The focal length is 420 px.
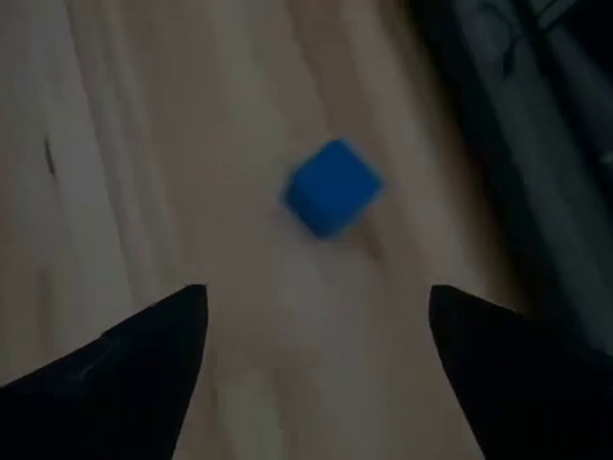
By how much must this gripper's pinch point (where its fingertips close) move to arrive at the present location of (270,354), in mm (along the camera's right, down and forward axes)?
(-21, 37, 76)

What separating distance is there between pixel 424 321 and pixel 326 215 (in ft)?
0.247

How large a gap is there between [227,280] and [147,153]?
72mm

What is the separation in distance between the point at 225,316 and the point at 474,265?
12.7 cm

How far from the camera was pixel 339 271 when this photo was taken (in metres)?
0.200

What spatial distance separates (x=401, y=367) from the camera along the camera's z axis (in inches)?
7.71

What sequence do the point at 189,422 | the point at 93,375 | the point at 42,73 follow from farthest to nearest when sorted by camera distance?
1. the point at 42,73
2. the point at 189,422
3. the point at 93,375

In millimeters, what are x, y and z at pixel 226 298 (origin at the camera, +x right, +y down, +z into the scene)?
(-36, 31, 187)

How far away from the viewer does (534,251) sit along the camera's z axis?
0.678 ft

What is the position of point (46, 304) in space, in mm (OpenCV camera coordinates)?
(-112, 32, 171)

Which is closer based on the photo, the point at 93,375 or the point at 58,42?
the point at 93,375

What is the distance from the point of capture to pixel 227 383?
0.587 feet

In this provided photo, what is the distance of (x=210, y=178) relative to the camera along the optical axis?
0.648 ft

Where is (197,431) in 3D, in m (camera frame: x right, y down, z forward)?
(-0.046, 0.085, 0.172)

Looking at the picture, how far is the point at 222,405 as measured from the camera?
176mm

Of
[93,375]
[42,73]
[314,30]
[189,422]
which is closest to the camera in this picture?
[93,375]

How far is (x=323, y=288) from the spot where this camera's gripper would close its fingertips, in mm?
88

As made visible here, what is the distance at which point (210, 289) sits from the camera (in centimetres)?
18.6

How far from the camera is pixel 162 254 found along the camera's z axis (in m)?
0.185

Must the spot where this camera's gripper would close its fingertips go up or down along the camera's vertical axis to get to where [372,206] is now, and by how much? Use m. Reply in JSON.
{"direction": "up", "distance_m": 0.031}

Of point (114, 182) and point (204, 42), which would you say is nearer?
point (114, 182)

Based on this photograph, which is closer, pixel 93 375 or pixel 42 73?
pixel 93 375

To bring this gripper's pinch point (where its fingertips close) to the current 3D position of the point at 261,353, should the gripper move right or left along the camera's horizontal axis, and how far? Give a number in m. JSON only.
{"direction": "left", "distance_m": 0.025}

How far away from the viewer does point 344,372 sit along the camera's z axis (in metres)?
0.190

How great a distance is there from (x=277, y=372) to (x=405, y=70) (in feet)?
0.567

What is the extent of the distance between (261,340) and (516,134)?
0.164m

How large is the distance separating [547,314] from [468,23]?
0.156 metres
